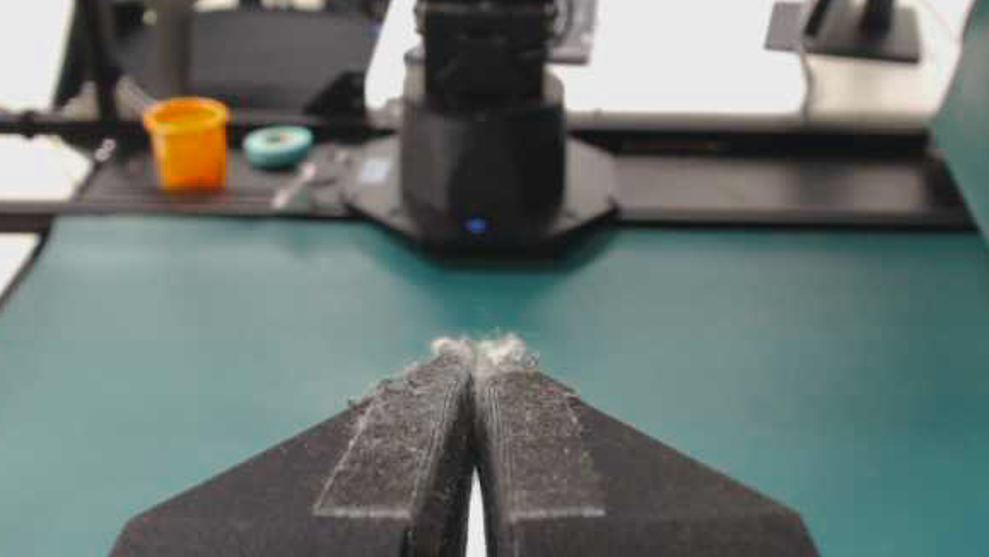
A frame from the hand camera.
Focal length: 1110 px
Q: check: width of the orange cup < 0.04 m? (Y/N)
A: N
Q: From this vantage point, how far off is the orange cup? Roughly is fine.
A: 0.88 m or so.
